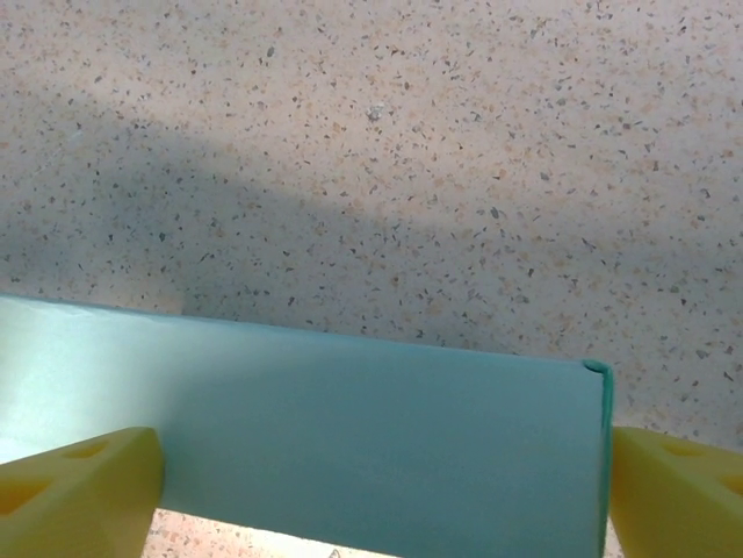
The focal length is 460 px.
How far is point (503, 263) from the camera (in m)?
0.192
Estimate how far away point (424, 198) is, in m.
0.202
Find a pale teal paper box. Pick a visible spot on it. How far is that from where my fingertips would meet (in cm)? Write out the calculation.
Where the fingertips would meet: pixel (379, 452), depth ≈ 9.3 cm
Pale teal paper box: pixel (383, 446), depth ≈ 9.0 cm
Ahead = object depth - fingertip depth = 9.0 - 9.3 = -0.3 cm
Right of the fingertips ≈ 0.1 cm
Down from the fingertips ≈ -0.2 cm
Straight-line distance = sqrt(ahead^2 + right^2 + down^2) = sqrt((-0.3)^2 + 0.1^2 + (-0.2)^2) = 0.4 cm
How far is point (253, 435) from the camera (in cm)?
9.5
